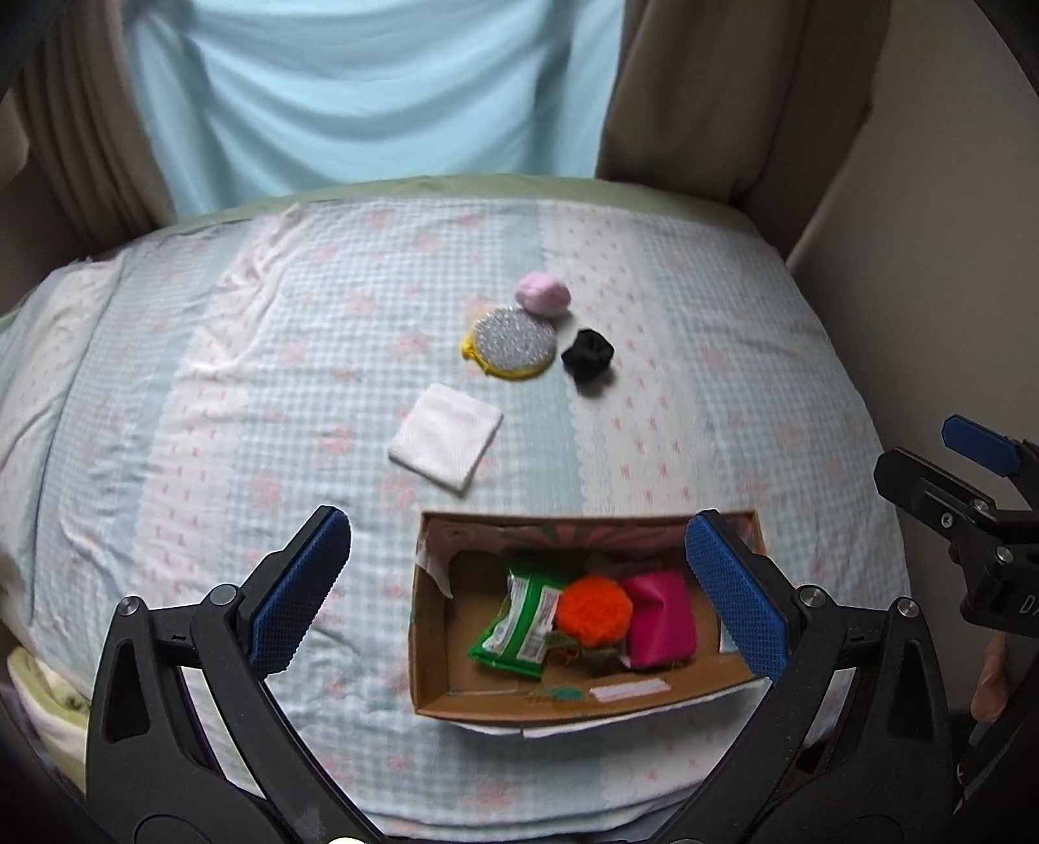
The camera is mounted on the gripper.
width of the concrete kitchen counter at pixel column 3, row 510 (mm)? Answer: Concrete kitchen counter not visible
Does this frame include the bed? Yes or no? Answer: Yes
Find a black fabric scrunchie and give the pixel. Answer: column 588, row 354
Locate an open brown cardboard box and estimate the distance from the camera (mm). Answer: column 432, row 656, 285 mm
